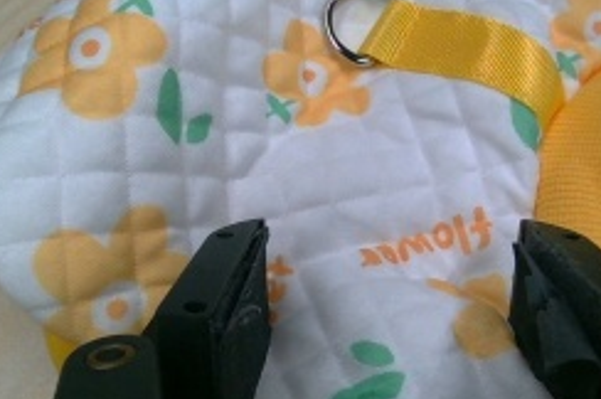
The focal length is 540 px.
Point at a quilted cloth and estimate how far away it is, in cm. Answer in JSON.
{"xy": [168, 119], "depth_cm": 9.8}
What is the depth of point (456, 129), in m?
0.10
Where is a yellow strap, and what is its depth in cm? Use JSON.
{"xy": [454, 45], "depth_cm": 11.2}
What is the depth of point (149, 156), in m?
0.10
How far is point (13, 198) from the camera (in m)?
0.09
